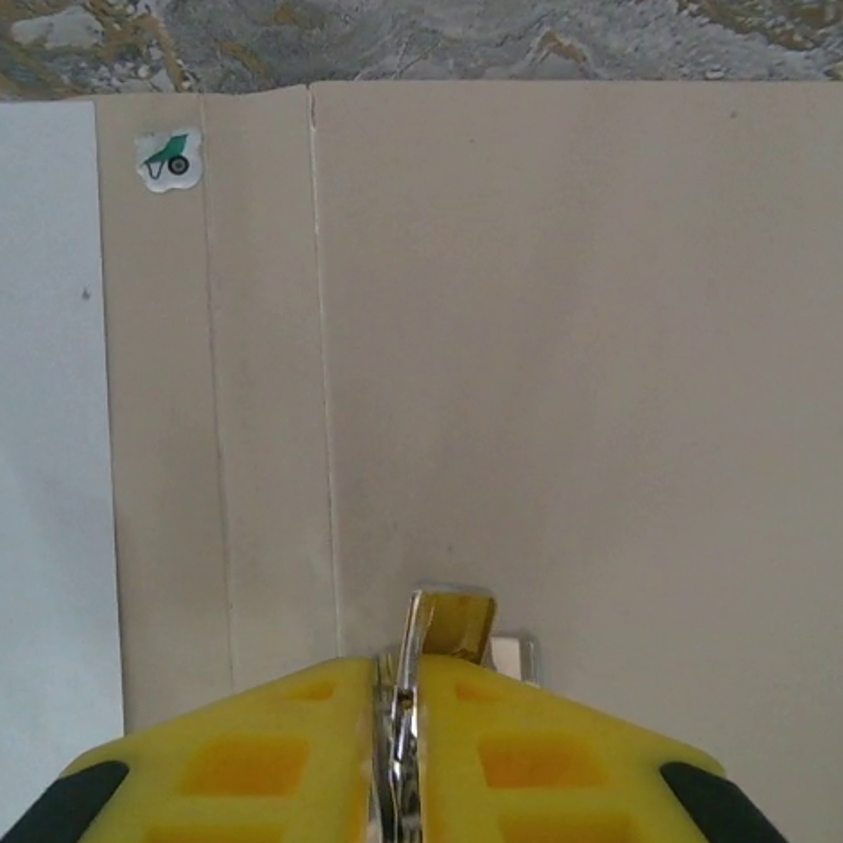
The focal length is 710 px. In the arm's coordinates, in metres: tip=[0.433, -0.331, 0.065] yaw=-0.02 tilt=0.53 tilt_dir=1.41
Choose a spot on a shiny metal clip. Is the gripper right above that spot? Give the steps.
Shiny metal clip: at (451, 618)
Going straight down, the gripper lands at: (378, 636)
Offset right in the picture ≈ 0.013 m
Offset up in the picture ≈ 0.003 m
Picture right, in the arm's axes = (cos(yaw), sin(yaw)) = (cos(-0.02), sin(-0.02)) = (1.000, -0.020)
Picture up, in the arm's axes = (-sin(yaw), cos(yaw)) = (0.020, 1.000)
Move = offset right × picture right + offset up × picture up = 0.013 × (1.000, -0.020) + 0.003 × (0.020, 1.000) = (0.013, 0.003) m
Goal = tip + move = (0.433, -0.331) + (0.013, 0.003) = (0.446, -0.328) m
Distance to move = √(0.013² + 0.003²) = 0.013 m
Lined up (within 0.02 m)? 0.013 < 0.02, so yes
